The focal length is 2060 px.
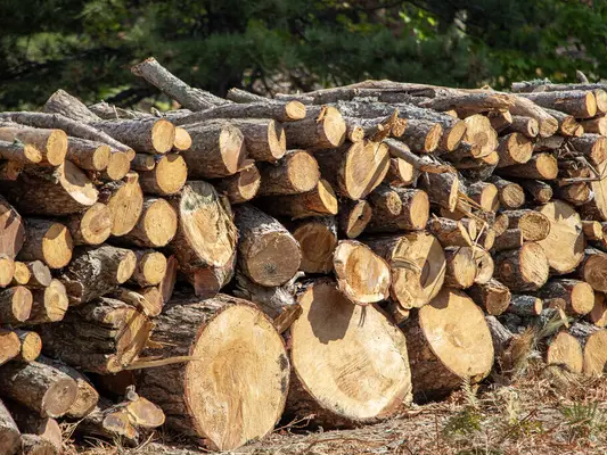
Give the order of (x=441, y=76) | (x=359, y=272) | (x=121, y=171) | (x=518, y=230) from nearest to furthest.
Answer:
(x=121, y=171) → (x=359, y=272) → (x=518, y=230) → (x=441, y=76)

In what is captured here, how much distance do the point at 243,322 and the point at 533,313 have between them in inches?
125

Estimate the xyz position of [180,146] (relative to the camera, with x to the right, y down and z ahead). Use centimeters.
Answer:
(-53, -35, 891)

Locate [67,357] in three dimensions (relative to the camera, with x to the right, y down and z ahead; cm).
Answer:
(-99, 55, 868)

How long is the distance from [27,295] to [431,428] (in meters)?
2.57

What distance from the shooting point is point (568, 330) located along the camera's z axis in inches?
489

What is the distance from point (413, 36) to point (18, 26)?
13.4ft

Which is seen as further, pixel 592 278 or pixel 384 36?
pixel 384 36

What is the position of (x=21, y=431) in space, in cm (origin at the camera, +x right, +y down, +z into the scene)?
(-112, 81, 815)

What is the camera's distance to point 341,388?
9953 mm

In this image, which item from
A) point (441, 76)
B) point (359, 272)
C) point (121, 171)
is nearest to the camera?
point (121, 171)

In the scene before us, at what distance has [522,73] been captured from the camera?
78.0 feet

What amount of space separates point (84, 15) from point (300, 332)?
12.6m

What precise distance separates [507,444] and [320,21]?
16.3m

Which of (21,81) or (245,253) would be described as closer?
(245,253)

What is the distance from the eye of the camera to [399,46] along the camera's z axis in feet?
67.2

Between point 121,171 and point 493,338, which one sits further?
point 493,338

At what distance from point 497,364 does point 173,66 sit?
945 cm

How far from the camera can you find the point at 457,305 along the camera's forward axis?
1127 centimetres

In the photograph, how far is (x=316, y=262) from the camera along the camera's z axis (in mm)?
10180

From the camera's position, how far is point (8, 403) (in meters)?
8.31

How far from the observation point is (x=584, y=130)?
12781mm

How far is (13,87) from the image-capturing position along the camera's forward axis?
21.0 m
